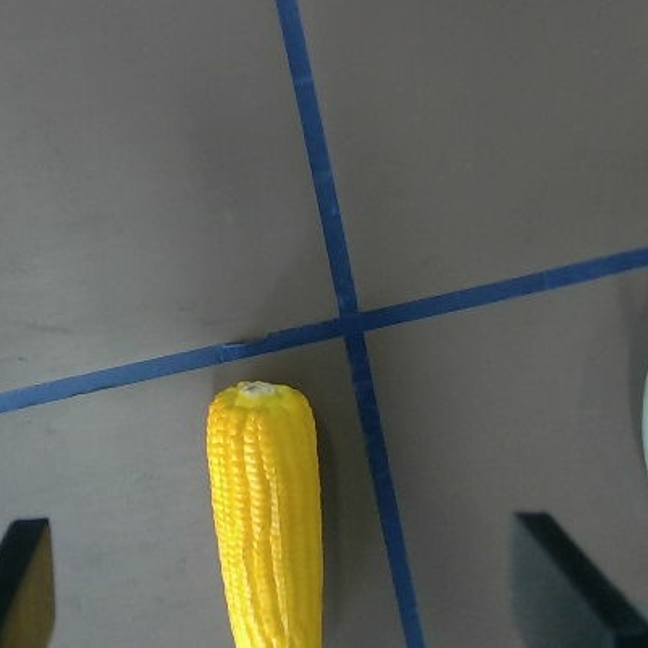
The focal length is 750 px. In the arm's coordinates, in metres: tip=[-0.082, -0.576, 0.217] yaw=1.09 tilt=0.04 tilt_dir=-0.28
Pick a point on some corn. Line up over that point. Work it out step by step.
Corn: at (264, 466)
Where the gripper would land: (237, 317)
Offset right in the picture ~ 0.009 m
Offset up in the picture ~ -0.057 m
Picture right, in the arm's axes = (cos(yaw), sin(yaw)) = (cos(1.09), sin(1.09)) = (0.462, 0.887)
Picture up, in the arm's axes = (-sin(yaw), cos(yaw)) = (-0.887, 0.462)
Move = offset right * picture right + offset up * picture up = 0.009 * (0.462, 0.887) + (-0.057) * (-0.887, 0.462) = (0.055, -0.018) m
New position = tip + move = (-0.082, -0.576) + (0.055, -0.018) = (-0.027, -0.594) m
Length of the move = sqrt(0.055**2 + (-0.018)**2) = 0.058 m
Lined up before the move (within 0.02 m)? 0.058 >= 0.02, so no
